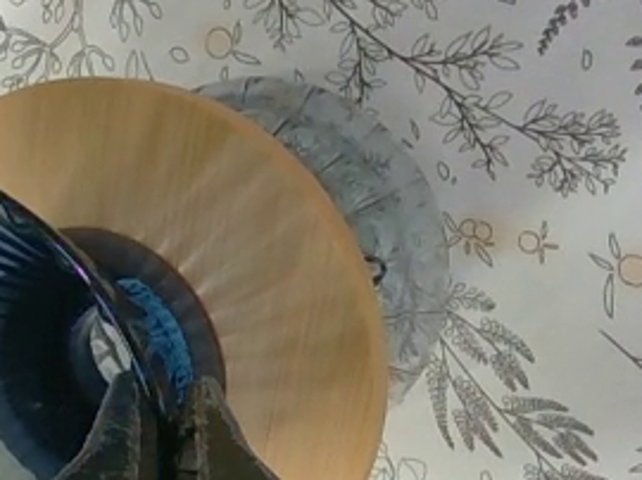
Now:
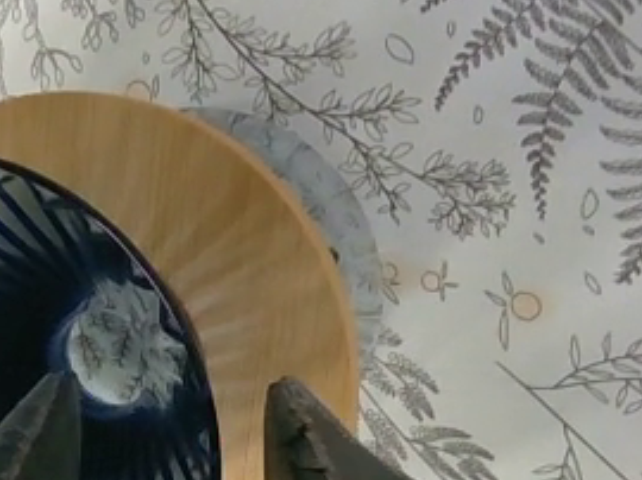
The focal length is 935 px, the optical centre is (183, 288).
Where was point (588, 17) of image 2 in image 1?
out of view
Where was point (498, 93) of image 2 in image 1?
[610, 35]
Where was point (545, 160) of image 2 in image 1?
out of view
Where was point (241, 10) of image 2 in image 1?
out of view
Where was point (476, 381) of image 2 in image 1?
[577, 350]
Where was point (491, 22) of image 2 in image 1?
out of view
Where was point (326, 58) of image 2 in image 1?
out of view
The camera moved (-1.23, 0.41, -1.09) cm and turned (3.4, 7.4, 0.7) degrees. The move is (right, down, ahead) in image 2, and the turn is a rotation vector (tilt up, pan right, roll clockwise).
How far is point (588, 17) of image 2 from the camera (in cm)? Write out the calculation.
Same point in image 1: out of view, so can't triangulate
Estimated depth ≈ 25.6 cm
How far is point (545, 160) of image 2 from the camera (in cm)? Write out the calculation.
Same point in image 1: out of view, so can't triangulate
Estimated depth ≈ 26.4 cm
